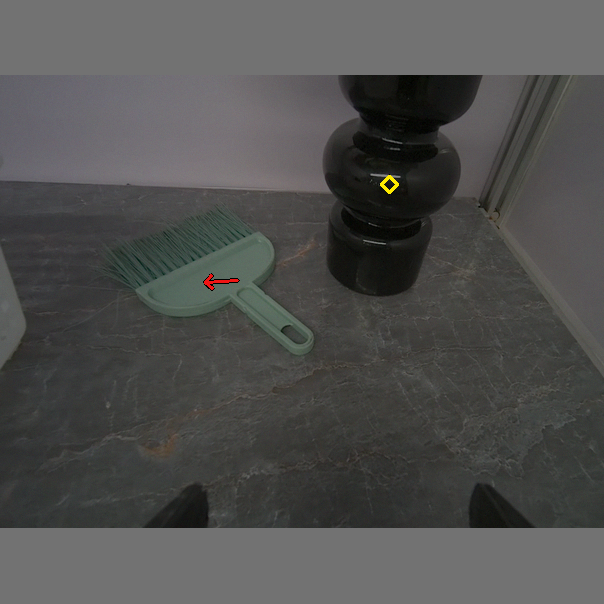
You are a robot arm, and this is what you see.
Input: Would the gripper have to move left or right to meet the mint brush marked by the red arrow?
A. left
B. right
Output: A.
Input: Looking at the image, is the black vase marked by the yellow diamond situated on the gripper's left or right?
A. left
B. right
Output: B.
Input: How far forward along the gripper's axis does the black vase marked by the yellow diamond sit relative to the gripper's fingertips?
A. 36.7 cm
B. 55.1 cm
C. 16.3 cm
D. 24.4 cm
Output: C.
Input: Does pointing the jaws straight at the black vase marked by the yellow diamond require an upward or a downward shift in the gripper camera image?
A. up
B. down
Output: A.
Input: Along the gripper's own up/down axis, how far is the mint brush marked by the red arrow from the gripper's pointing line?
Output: Up 0.7 cm
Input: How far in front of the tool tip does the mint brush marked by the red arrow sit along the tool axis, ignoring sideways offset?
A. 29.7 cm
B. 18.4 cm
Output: B.
